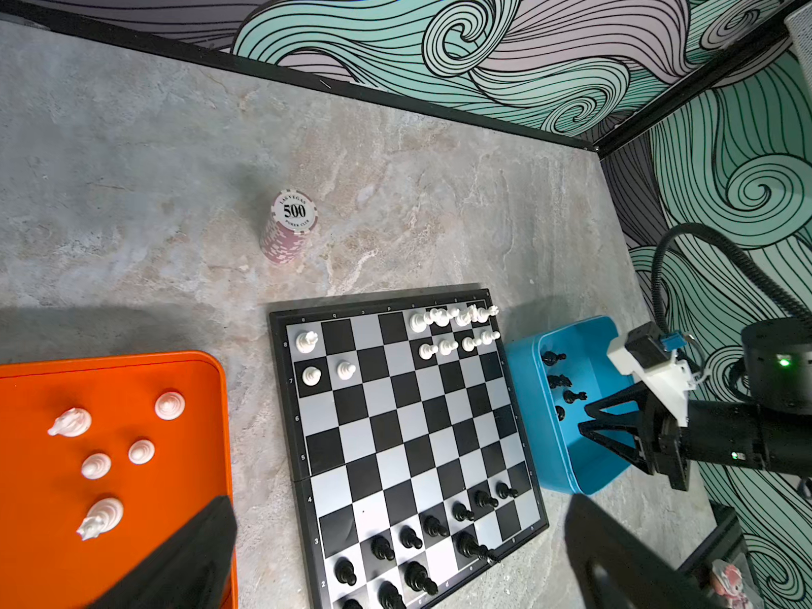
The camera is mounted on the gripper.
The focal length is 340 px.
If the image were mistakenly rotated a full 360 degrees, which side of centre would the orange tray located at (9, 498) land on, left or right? left
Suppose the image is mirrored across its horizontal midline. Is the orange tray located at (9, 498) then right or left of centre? left
